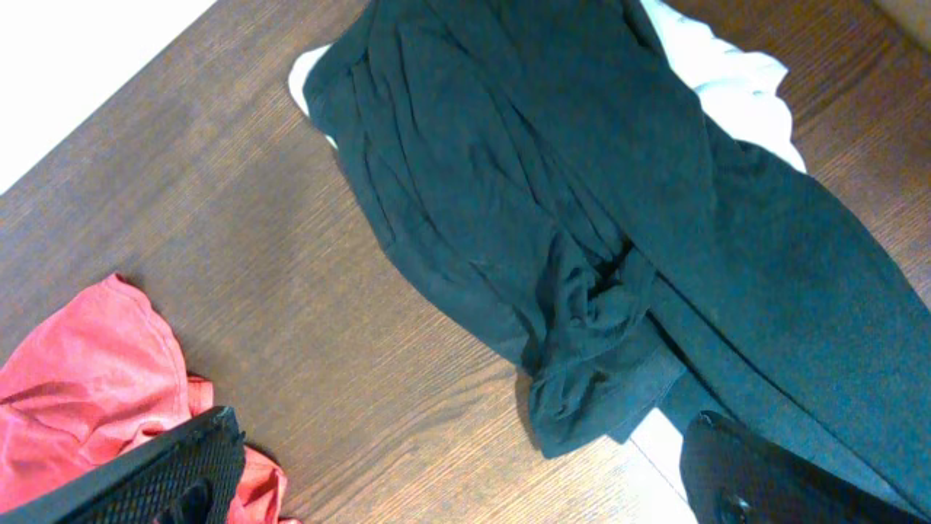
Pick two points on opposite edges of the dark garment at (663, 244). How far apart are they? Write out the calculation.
Physical size ≈ 23.9 cm
Edges: (532, 377), (758, 148)
Apparent size = √((758 − 532)² + (377 − 148)²) = 322 px
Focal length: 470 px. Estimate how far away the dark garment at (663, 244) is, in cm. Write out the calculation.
Distance = focal length × physical size ÷ apparent size = 470 × 23.9 ÷ 322 = 34.9 cm
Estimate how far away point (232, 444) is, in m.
0.092
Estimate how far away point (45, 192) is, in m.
0.441
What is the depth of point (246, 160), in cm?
41.4
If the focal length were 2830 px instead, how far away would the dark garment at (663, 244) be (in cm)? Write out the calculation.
Distance = focal length × physical size ÷ apparent size = 2830 × 23.9 ÷ 322 = 210.1 cm
